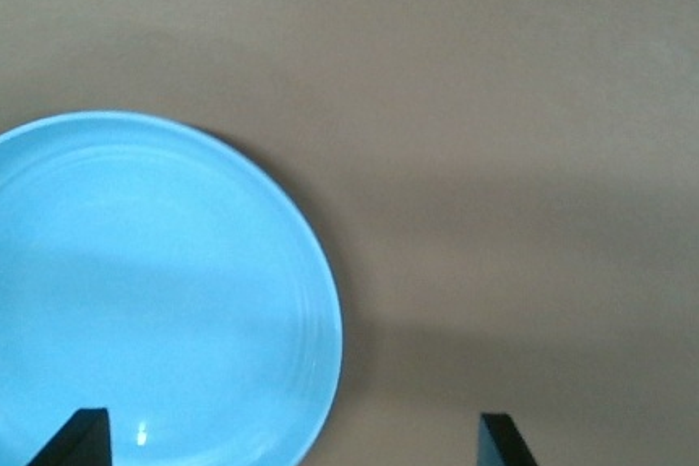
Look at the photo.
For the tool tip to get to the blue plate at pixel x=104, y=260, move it 9.6 cm left, 1.7 cm up and 12.6 cm forward.
